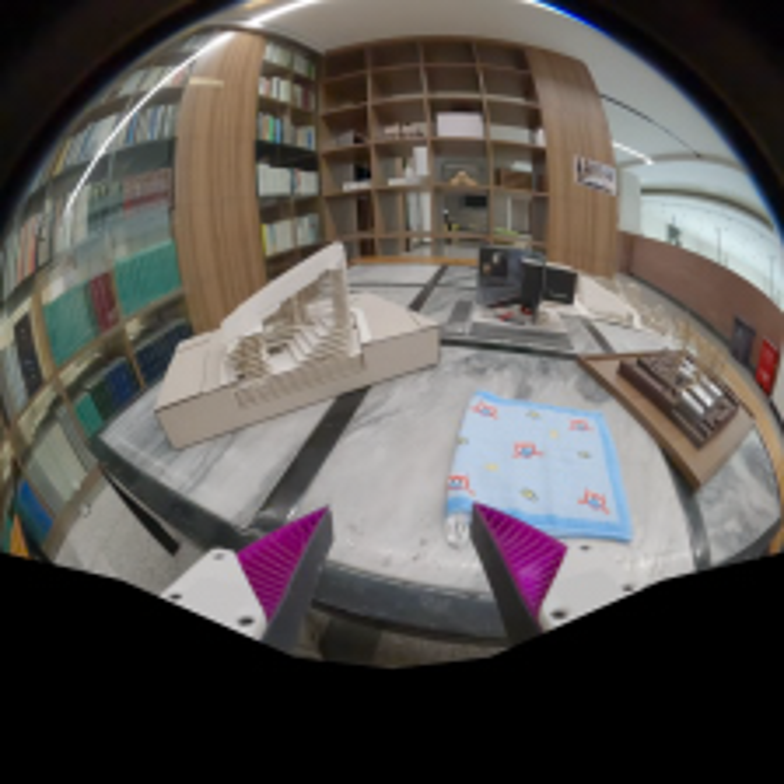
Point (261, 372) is 8.7 centimeters above the table.
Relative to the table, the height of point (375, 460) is 0.0 centimeters.
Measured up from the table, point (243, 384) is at 7.7 centimeters.
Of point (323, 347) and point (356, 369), point (356, 369) is lower.
